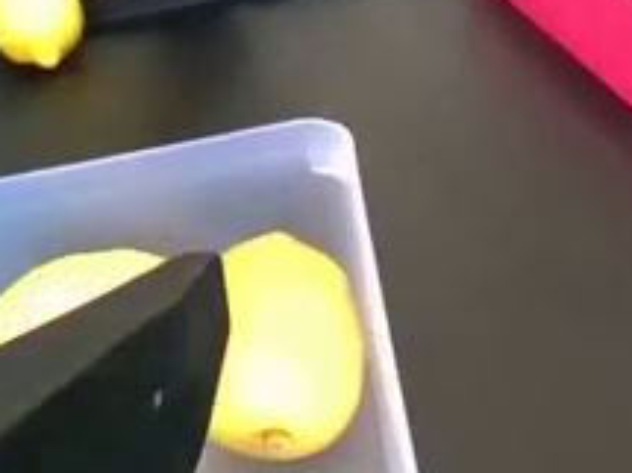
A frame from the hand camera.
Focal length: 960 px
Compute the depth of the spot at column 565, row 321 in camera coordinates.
The camera sees the spot at column 565, row 321 at a depth of 33.4 centimetres.

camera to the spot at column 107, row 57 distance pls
The spot at column 107, row 57 appears at a camera distance of 57.6 centimetres.

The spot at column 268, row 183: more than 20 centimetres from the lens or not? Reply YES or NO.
YES.

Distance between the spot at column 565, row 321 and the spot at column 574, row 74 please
The spot at column 565, row 321 and the spot at column 574, row 74 sit about 17.4 centimetres from each other.

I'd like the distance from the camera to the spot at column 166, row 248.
Seen from the camera, the spot at column 166, row 248 lies at a depth of 36.6 centimetres.

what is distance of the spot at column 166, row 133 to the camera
In this image, the depth of the spot at column 166, row 133 is roughly 49.4 centimetres.

